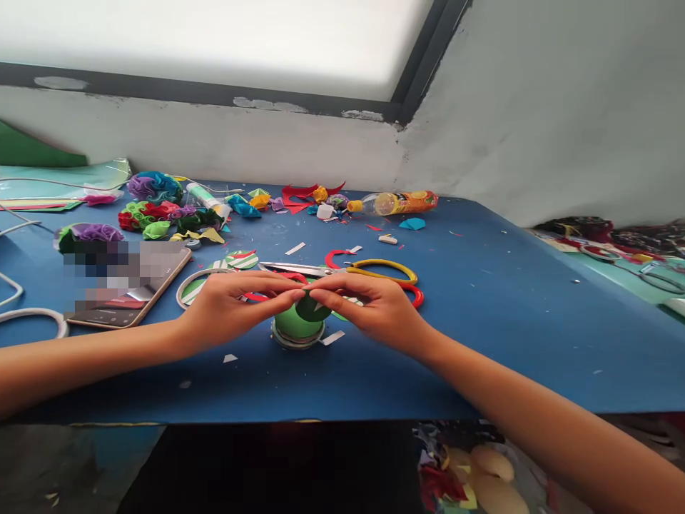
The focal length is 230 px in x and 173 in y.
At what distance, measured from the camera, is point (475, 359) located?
0.692ft

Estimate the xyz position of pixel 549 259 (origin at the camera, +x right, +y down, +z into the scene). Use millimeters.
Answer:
(375, 5, 526)

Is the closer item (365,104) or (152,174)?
(152,174)

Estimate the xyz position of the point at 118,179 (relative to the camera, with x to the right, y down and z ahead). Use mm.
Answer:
(-531, -246, 430)

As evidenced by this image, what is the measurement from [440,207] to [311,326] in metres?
0.551

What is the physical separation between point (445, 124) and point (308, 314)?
24.97 inches

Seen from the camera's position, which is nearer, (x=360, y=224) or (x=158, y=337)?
(x=158, y=337)

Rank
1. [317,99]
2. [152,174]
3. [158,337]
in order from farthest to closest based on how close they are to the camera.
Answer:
[317,99], [152,174], [158,337]

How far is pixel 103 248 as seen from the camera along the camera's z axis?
0.261m

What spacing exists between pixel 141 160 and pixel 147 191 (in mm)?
287

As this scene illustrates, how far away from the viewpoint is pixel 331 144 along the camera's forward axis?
1.815ft

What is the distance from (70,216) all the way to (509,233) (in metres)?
0.863

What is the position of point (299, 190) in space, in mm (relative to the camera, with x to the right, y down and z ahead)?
(-107, -216, 543)

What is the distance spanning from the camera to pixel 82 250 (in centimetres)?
24.1

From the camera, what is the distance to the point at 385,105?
506mm

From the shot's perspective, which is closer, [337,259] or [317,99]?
[337,259]

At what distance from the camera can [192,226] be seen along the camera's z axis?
31.6 cm

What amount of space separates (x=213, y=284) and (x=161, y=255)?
0.624 ft

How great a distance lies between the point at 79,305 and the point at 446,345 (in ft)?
1.207

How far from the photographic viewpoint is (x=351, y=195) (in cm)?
61.6

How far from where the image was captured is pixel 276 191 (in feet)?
2.070

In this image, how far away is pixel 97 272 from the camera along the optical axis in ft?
0.832

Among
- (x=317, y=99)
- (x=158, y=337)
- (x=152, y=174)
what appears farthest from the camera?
(x=317, y=99)
